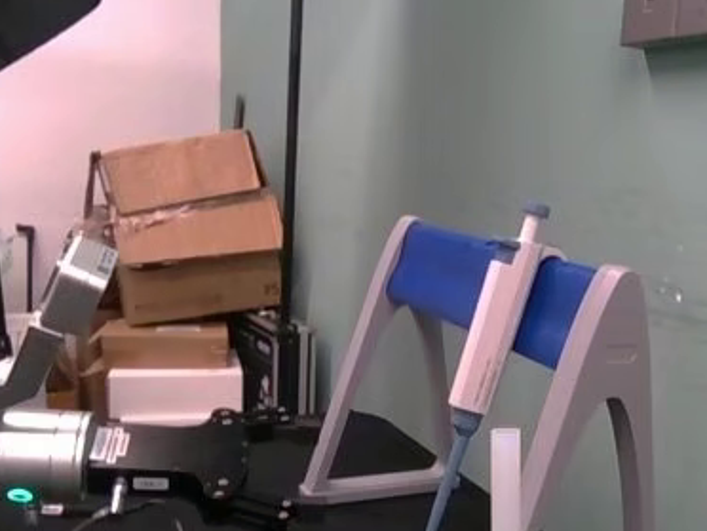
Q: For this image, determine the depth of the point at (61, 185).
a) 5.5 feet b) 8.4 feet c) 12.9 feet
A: b) 8.4 feet
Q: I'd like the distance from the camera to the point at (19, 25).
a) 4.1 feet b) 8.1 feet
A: a) 4.1 feet
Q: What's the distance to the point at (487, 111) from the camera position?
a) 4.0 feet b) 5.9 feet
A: a) 4.0 feet
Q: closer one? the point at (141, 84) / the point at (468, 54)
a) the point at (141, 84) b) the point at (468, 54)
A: b) the point at (468, 54)
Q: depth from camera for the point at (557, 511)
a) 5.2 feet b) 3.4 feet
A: b) 3.4 feet
